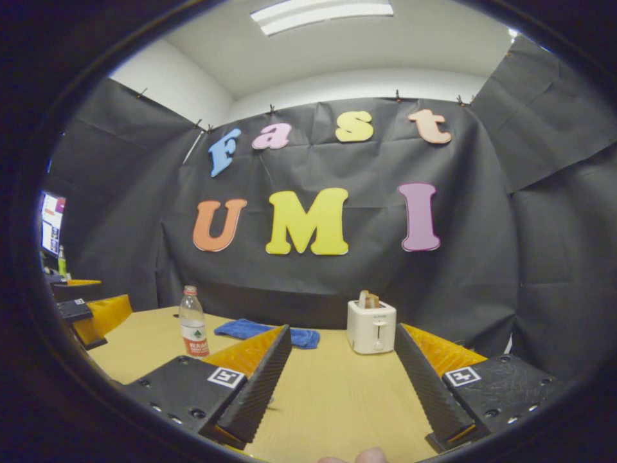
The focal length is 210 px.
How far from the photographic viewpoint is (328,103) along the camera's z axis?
106.9cm

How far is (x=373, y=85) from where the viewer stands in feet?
4.70

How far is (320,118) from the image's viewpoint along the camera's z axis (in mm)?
1035

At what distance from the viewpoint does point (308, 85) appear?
176.5 cm

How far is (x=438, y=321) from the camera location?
0.59 meters

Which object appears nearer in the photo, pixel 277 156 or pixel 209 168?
pixel 277 156

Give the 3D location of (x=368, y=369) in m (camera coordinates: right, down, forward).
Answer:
(0.131, 0.390, 0.382)

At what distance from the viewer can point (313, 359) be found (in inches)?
18.52

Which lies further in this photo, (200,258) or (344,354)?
(200,258)

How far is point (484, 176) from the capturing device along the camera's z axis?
609 millimetres

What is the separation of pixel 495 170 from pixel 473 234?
377 mm

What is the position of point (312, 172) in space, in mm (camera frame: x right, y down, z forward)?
(10, -316, 923)

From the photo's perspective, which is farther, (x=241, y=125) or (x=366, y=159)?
(x=241, y=125)

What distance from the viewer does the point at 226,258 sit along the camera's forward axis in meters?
0.90

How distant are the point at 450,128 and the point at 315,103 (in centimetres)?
85.4

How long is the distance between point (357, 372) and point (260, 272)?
58.7cm

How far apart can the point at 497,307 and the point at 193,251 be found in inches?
56.30

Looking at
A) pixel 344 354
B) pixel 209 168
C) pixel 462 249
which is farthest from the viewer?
pixel 209 168

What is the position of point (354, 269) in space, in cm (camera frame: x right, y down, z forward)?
(16.9, 16.0, 73.5)

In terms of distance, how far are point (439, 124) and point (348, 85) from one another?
1339 mm

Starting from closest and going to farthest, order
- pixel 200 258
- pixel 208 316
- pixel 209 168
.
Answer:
pixel 208 316 → pixel 200 258 → pixel 209 168

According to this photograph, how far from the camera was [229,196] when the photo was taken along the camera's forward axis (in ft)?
3.37

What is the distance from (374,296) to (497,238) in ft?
1.86
